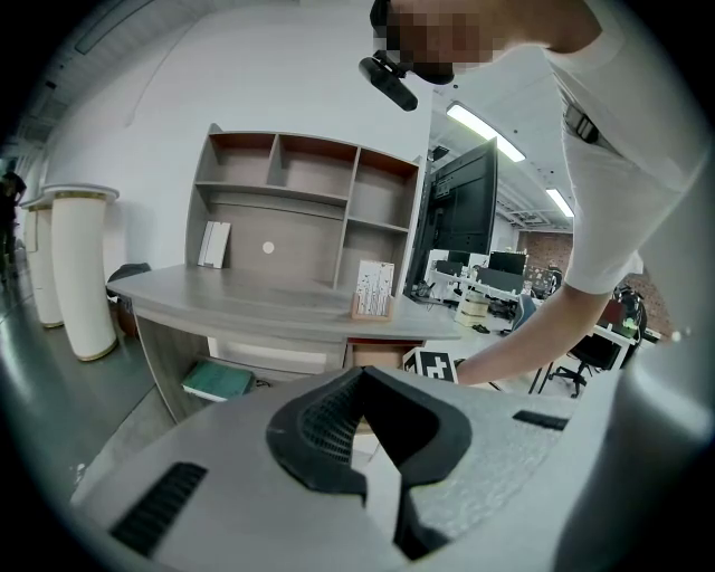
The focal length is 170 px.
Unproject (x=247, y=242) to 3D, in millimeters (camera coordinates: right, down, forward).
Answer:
(-483, -176, 641)

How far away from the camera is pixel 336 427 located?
7.4cm

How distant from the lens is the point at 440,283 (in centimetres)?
387.1

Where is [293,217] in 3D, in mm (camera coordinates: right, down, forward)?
(-277, -279, 655)

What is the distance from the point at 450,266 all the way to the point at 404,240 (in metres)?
2.919

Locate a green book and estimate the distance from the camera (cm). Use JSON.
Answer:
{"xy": [219, 381], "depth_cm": 49.8}

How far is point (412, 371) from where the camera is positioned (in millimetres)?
233

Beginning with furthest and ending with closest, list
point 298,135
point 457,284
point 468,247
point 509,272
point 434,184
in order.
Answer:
1. point 457,284
2. point 509,272
3. point 434,184
4. point 468,247
5. point 298,135

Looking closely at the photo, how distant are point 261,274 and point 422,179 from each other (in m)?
0.855

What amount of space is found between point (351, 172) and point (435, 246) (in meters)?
0.817

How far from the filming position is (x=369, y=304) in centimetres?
41.1

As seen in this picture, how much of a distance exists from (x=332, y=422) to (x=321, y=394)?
0.019m

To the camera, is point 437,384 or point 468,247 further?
point 468,247

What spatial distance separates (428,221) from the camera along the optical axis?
4.080ft

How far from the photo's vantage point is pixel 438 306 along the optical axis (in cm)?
365.4

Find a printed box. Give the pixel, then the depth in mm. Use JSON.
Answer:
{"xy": [373, 292], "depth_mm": 414}

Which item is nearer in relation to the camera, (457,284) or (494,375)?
(494,375)

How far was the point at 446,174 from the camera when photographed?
1.055 m

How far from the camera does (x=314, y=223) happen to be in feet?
2.228
